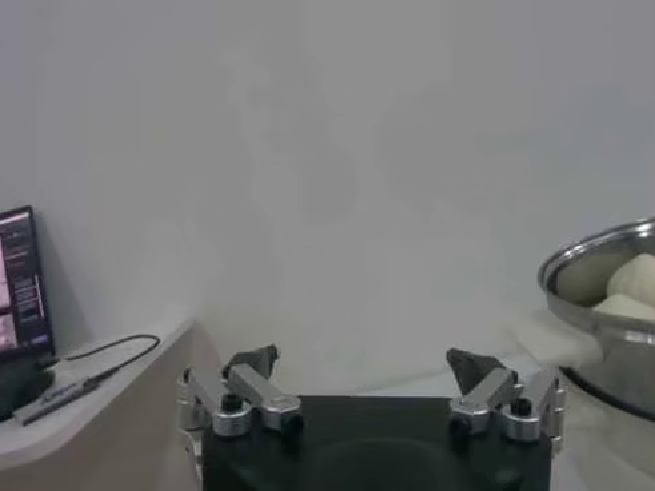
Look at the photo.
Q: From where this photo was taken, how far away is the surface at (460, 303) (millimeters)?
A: 698 millimeters.
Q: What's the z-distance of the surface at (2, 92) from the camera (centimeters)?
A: Approximately 74.9 centimeters.
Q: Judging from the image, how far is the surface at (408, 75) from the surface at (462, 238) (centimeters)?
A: The distance is about 26.2 centimeters.
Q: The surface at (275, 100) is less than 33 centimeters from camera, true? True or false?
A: False.
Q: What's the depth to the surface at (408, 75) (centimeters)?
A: Looks like 65.9 centimeters.
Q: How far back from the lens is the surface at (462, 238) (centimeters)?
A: Somewhere near 68.3 centimeters.
